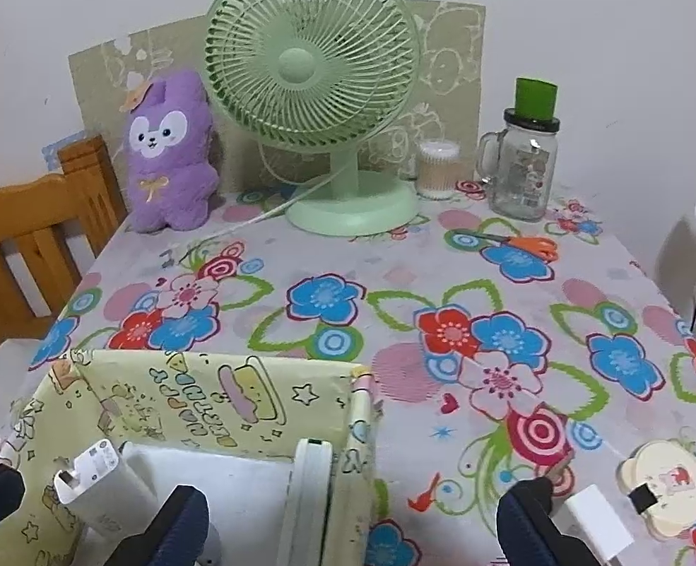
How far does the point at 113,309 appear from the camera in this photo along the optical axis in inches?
17.09

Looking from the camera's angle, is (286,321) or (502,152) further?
(502,152)

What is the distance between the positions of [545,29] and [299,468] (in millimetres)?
657

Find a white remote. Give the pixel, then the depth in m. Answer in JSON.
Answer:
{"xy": [302, 529], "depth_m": 0.186}

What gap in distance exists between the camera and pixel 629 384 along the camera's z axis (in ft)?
1.027

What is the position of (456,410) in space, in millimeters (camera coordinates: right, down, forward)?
(81, 92, 303)

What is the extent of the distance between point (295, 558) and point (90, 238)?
64.7 centimetres

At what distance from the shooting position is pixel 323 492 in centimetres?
20.2

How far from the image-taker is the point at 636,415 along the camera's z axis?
28.6 centimetres

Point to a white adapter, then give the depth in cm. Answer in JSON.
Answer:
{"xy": [598, 519], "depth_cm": 18.7}

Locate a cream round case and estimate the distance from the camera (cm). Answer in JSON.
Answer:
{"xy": [665, 487], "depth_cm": 22.2}

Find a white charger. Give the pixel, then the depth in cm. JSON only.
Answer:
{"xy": [101, 487], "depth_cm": 19.9}

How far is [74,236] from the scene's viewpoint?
2.178 ft

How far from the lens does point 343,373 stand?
21.2 cm

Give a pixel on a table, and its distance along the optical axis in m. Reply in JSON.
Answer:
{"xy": [603, 403], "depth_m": 0.298}

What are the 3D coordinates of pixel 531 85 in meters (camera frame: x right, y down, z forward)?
(0.215, -0.250, 0.459)

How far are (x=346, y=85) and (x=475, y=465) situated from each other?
1.116 feet

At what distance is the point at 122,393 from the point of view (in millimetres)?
239

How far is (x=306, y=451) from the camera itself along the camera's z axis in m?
0.222

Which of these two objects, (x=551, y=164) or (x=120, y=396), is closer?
(x=120, y=396)

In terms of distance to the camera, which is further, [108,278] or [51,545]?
[108,278]

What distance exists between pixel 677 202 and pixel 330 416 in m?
0.831
